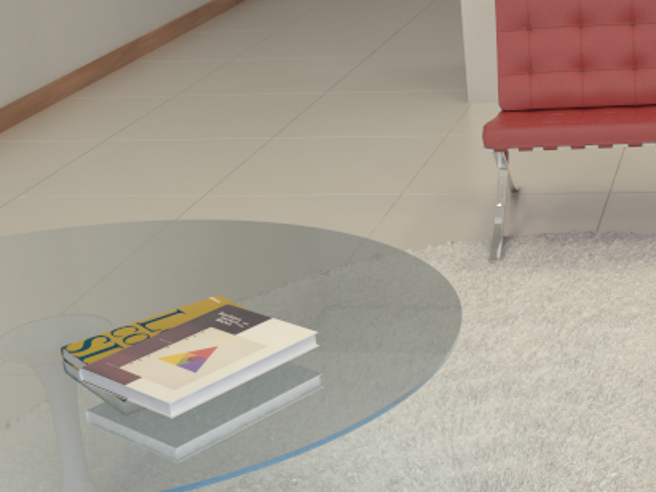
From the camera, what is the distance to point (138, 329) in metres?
2.73

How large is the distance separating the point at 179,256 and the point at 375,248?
0.43 m

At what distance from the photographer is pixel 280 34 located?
24.7 ft

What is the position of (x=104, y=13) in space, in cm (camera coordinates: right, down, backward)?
(-107, -112, -694)

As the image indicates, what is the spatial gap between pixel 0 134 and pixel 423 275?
3.53 metres

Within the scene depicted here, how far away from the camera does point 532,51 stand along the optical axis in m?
4.30

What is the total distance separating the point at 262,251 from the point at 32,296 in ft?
1.58

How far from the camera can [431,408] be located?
323 centimetres

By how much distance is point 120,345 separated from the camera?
8.76 ft

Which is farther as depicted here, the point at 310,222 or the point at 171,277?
the point at 310,222

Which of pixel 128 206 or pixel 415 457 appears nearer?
pixel 415 457

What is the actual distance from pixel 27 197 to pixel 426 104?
5.41ft

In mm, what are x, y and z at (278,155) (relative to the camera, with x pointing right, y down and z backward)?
(-182, -338, -5326)

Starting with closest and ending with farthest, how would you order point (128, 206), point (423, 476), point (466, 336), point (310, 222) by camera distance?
1. point (423, 476)
2. point (466, 336)
3. point (310, 222)
4. point (128, 206)

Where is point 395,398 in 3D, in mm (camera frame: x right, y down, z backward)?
(114, 252, -2394)

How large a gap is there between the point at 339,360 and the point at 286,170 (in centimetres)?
262

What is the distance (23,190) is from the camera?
206 inches

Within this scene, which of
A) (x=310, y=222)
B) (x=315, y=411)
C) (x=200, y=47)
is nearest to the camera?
(x=315, y=411)

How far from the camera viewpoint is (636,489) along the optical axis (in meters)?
2.79

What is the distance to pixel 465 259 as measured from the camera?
4.08m

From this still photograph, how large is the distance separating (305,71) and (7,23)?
53.2 inches

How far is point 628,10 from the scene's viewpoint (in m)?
4.23

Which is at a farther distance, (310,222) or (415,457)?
(310,222)
